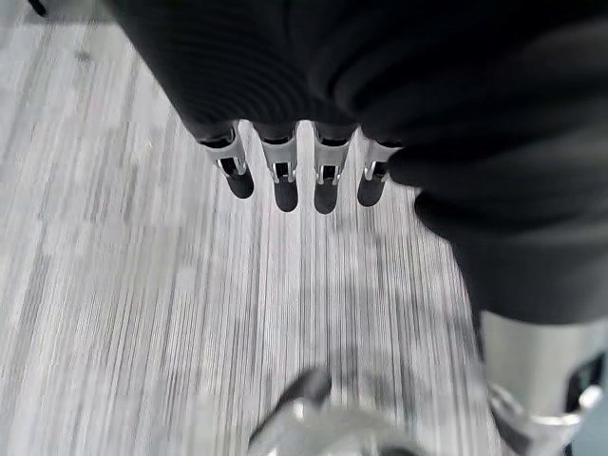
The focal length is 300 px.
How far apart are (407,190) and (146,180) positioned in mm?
529

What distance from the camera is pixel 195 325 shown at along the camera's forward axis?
53.3 cm

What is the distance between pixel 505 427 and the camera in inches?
5.06

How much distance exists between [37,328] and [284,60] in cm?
67.3

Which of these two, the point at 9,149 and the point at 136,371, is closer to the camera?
the point at 136,371

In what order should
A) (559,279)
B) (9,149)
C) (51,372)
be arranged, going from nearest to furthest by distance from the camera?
1. (559,279)
2. (51,372)
3. (9,149)

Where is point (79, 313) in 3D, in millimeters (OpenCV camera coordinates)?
(-409, 121, 523)

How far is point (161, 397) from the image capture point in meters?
0.50

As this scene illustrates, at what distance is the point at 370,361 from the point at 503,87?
0.55m

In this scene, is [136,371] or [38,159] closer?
[136,371]

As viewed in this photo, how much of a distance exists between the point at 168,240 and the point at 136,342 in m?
0.19

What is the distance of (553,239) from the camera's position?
67mm

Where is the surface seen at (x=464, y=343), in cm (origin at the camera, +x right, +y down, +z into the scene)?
(28.7, 18.5, 56.0)

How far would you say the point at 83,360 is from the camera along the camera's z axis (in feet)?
1.66

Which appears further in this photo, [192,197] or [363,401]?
[192,197]

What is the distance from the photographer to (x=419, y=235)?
608 mm

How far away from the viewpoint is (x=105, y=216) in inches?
22.24

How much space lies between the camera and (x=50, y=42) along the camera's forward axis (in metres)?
0.64

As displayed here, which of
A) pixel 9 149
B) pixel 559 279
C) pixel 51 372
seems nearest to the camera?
pixel 559 279

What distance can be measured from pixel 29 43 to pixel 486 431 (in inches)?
47.83

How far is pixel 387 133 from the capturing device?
2.70 inches

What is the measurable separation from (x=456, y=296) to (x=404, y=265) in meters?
0.12

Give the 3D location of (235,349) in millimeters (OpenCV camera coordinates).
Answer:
(-136, 186, 529)
